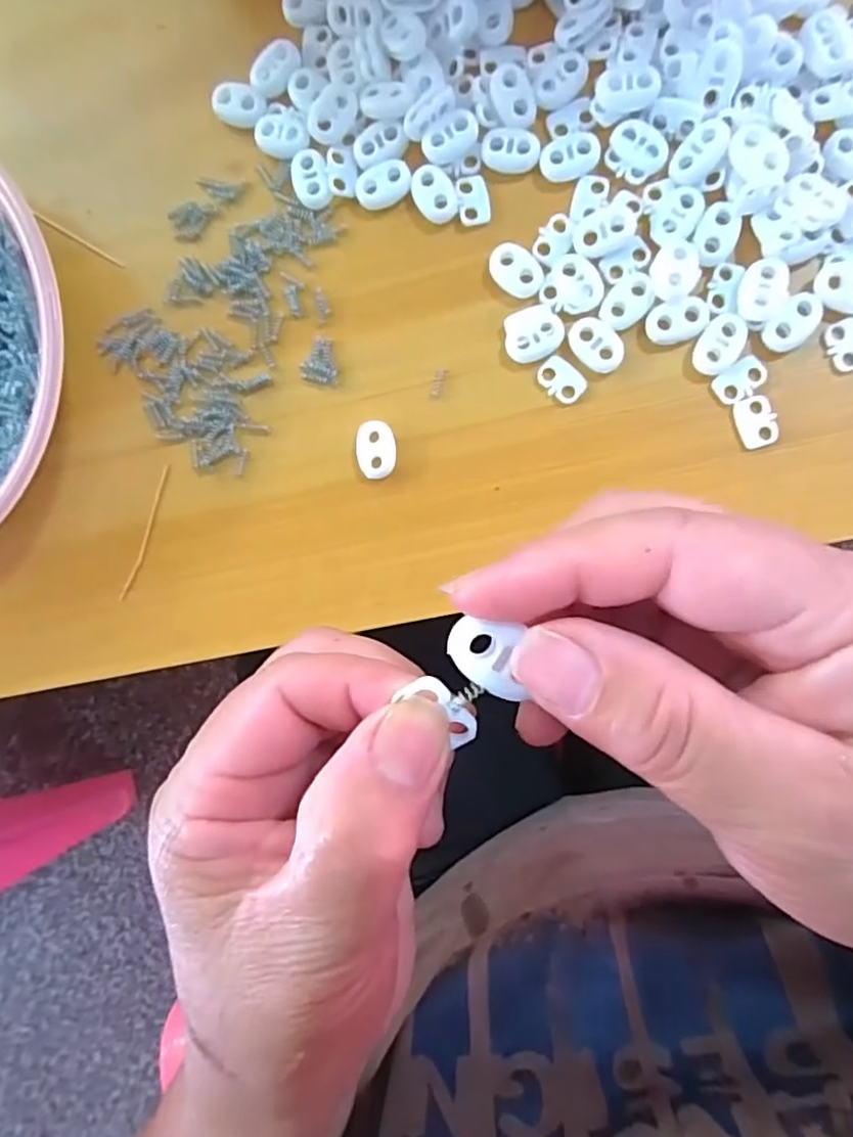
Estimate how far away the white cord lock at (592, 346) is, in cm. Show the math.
Endpoints: (572, 324), (619, 366)
Physical span ≈ 2.4 cm
Apparent span = sqrt((619 - 572)^2 + (366 - 324)^2) = 63 px
Focal length ≈ 640 px
Distance = focal length * physical span / apparent span = 640 * 2.4 / 63 = 24.4 cm
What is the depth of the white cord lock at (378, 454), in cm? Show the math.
Endpoints: (374, 420), (374, 481)
Physical span ≈ 2.4 cm
Apparent span = 481 - 420 = 61 px
Distance = focal length * physical span / apparent span = 640 * 2.4 / 61 = 25.2 cm
